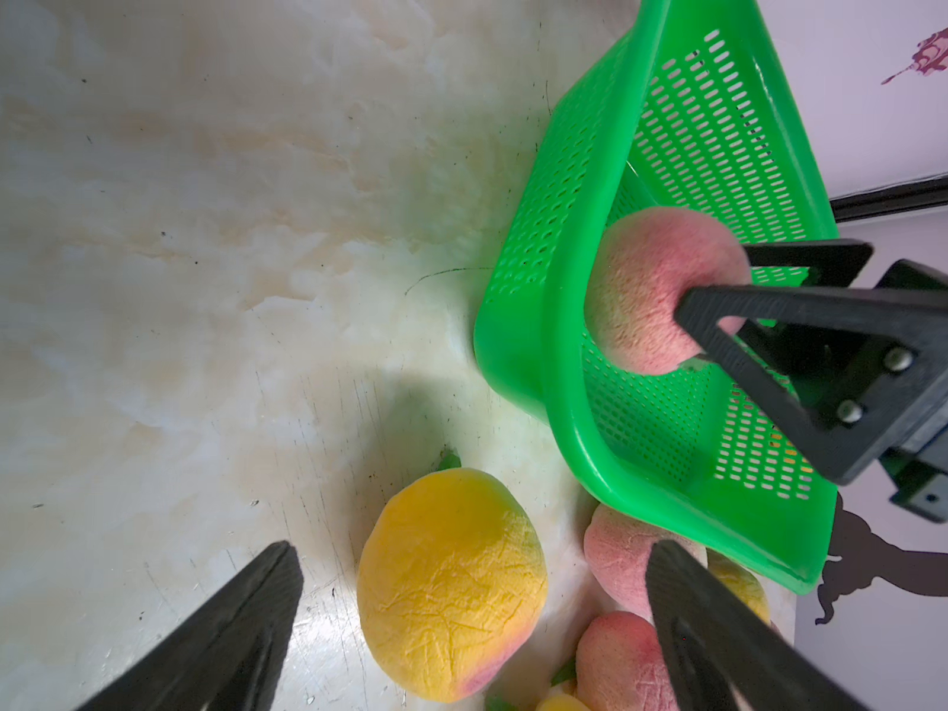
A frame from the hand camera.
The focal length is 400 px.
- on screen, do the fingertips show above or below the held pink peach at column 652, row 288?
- below
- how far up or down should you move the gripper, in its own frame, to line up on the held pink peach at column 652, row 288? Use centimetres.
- 3.2 centimetres up
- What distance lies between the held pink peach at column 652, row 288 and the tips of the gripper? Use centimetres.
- approx. 12.7 centimetres
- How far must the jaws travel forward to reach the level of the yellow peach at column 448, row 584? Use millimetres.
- approx. 24 millimetres
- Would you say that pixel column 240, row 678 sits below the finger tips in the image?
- yes
